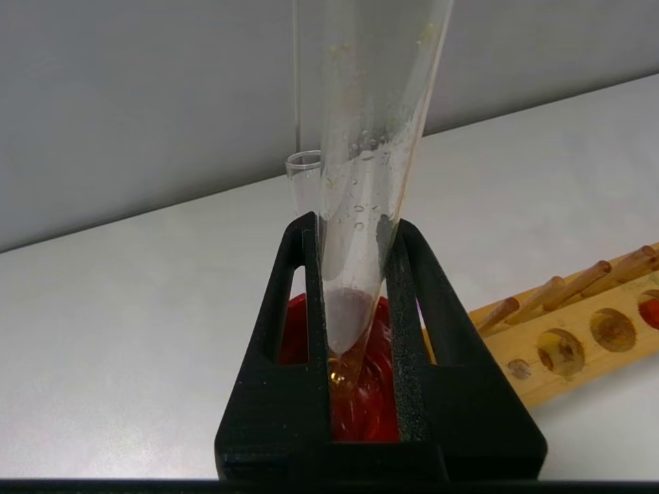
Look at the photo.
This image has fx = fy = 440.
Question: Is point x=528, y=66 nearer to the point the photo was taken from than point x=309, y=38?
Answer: No.

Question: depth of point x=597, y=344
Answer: Approximately 0.21 metres.

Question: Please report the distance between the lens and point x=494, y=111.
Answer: Approximately 0.40 metres.

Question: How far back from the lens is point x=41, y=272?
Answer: Approximately 0.31 metres.

